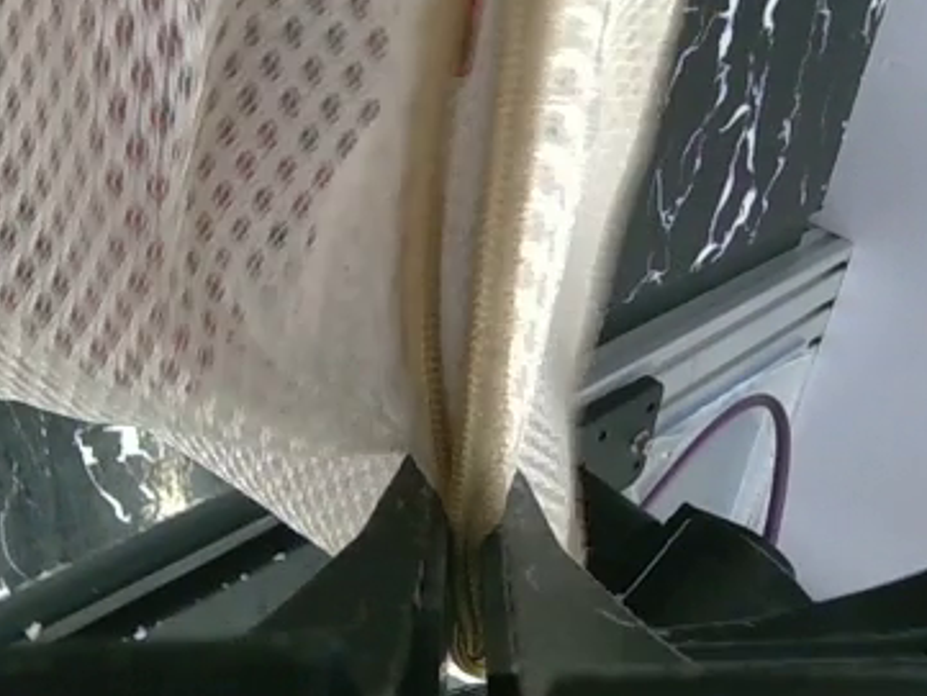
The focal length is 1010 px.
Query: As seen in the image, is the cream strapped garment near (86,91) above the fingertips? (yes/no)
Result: Yes.
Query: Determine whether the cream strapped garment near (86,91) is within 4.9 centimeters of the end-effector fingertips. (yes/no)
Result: No.
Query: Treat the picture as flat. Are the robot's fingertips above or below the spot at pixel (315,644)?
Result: Above.
